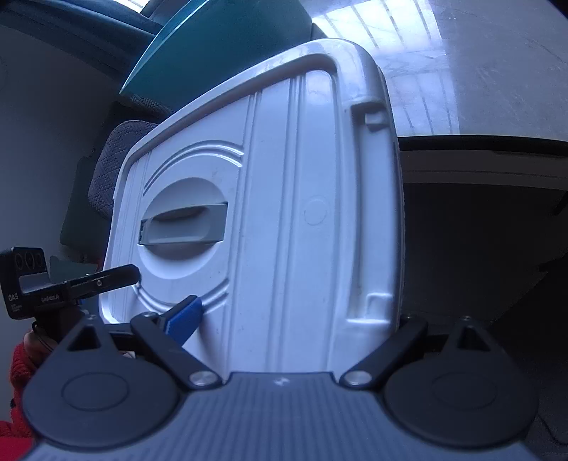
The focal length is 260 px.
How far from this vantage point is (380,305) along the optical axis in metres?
0.090

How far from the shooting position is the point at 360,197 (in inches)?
3.99

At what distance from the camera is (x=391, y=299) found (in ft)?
0.292

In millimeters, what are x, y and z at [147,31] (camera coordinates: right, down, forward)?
(-666, -1010, 852)

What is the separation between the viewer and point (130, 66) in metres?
0.925

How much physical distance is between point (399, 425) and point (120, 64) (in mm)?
1489

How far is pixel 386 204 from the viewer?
3.77 inches

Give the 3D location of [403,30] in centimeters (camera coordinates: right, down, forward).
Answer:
(18.0, -31.4, 27.3)

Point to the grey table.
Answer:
[479,64]

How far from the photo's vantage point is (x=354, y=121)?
0.104 meters

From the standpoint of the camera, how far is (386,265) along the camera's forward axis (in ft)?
0.302

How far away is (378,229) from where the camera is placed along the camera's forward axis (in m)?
0.096
